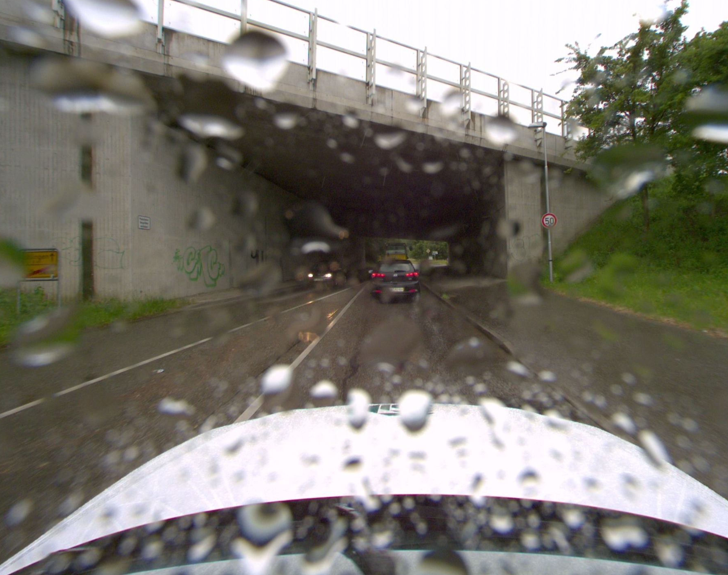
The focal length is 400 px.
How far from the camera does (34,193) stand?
12.4m

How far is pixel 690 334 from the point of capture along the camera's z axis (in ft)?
20.5

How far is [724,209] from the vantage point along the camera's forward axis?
1912 centimetres

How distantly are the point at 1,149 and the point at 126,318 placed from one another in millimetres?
6678

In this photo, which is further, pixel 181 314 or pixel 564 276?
pixel 564 276

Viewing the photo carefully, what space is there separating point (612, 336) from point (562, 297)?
5.63 metres

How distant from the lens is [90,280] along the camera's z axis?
13.0 metres

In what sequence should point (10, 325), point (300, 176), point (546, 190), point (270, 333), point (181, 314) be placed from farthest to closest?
1. point (300, 176)
2. point (546, 190)
3. point (181, 314)
4. point (10, 325)
5. point (270, 333)

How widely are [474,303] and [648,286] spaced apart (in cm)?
488

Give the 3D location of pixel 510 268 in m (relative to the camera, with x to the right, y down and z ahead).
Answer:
(7.92, -1.01, 20.70)

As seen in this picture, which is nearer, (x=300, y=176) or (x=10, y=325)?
(x=10, y=325)

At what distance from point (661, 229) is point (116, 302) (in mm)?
22399

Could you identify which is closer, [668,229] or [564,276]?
[564,276]

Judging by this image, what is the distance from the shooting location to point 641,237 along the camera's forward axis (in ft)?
58.5

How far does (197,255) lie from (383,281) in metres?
8.83

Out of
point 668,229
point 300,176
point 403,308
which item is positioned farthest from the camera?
point 300,176

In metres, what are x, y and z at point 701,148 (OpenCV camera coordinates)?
(14.27, -5.76, 15.24)

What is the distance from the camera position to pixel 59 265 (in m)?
9.54

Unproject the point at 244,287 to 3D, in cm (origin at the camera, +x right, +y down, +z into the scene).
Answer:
(-589, -6, 2036)

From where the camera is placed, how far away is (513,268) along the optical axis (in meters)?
20.7

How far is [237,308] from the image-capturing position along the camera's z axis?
12640 mm

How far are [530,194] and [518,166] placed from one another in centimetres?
170

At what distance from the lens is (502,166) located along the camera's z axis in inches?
832
